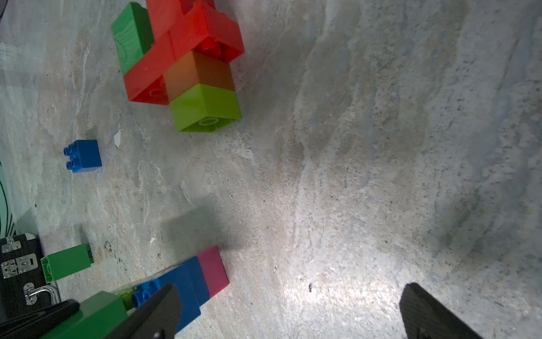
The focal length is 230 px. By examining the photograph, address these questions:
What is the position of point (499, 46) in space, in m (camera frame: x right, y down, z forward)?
(0.097, -0.049, 0.090)

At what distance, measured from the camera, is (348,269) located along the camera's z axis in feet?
0.442

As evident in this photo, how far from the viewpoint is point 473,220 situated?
100 mm

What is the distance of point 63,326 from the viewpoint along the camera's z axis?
0.436 ft

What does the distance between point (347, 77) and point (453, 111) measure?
53mm

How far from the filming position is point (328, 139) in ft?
0.440

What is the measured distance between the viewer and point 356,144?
126 mm

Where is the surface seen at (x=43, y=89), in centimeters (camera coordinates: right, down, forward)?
(-36.0, -11.8, 38.4)

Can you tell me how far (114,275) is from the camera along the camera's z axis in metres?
0.306

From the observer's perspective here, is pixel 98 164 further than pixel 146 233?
Yes

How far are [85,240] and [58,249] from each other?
0.113 m

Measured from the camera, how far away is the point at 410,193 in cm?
11.3

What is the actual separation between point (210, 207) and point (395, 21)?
172 millimetres

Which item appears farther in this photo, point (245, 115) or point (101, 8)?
point (101, 8)

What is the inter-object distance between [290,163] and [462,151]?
9.0cm

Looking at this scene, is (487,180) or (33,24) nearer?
(487,180)

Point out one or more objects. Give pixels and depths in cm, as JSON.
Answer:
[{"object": "table", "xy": [376, 141], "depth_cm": 12.0}]

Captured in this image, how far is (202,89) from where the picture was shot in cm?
14.5
